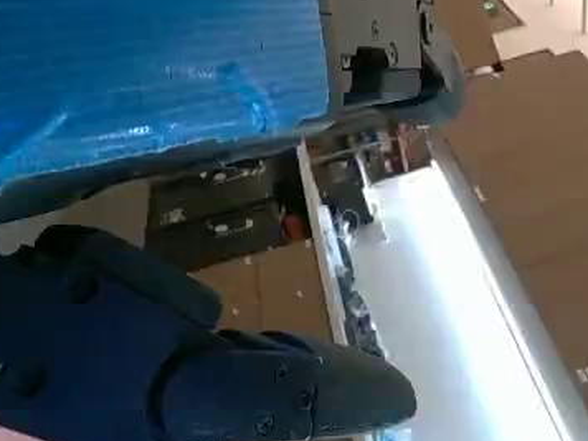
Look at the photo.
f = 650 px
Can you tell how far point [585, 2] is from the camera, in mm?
~4259 millimeters
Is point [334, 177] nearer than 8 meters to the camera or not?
yes
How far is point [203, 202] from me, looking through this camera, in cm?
~342 centimeters
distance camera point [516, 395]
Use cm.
~236 centimeters
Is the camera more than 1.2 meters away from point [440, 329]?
yes
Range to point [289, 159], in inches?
~144 inches
